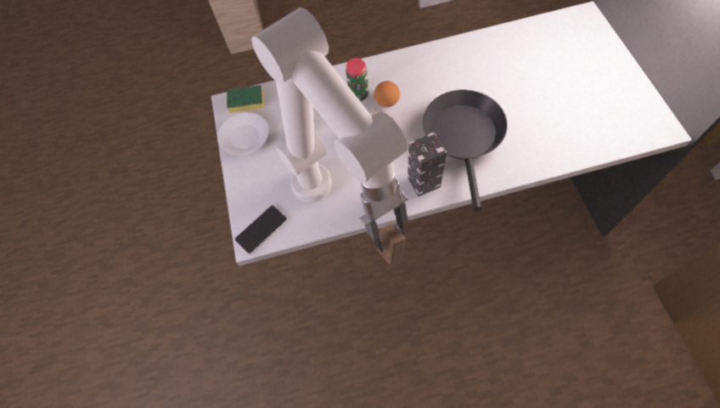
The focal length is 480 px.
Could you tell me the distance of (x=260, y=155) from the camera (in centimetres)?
141.7

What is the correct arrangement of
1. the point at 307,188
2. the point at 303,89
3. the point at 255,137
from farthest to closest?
1. the point at 255,137
2. the point at 307,188
3. the point at 303,89

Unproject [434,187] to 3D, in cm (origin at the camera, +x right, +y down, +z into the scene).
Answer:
(20.3, -4.5, 131.1)

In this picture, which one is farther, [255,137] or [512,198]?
[512,198]

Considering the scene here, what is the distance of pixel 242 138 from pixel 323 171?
29.4 cm

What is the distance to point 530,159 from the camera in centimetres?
135.1

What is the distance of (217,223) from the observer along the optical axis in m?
2.073

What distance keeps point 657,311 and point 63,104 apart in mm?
2846

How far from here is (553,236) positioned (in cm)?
194.6

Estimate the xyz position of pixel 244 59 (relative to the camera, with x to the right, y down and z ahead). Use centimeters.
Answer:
(-60.3, -75.3, 249.8)

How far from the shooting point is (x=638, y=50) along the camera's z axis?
4.780 feet

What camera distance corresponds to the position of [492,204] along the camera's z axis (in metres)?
2.028

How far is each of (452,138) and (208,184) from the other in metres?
1.229

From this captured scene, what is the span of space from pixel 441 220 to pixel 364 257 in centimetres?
36.1

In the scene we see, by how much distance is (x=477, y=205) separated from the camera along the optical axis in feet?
3.988

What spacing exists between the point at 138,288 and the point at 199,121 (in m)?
0.843

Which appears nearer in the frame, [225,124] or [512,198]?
[225,124]

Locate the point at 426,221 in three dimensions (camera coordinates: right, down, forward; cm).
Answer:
(28.0, 7.3, 201.3)

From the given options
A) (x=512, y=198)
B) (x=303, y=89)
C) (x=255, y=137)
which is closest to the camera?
(x=303, y=89)

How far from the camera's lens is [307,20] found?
756 mm

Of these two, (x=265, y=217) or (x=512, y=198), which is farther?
(x=512, y=198)

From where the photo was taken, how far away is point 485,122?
1.412m

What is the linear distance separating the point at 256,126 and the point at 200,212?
0.800m
